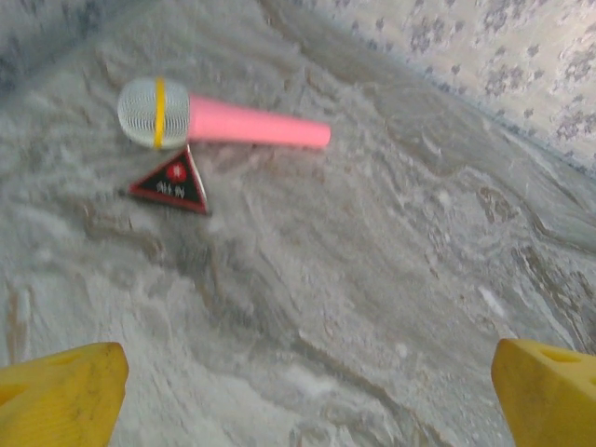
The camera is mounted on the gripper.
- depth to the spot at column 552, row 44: 16 inches.
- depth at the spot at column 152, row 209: 11 inches.
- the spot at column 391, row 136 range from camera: 16 inches.
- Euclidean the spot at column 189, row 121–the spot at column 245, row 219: 3 inches.
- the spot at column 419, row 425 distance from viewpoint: 11 inches.
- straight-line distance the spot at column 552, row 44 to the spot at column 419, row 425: 17 inches.
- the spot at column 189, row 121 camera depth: 11 inches.
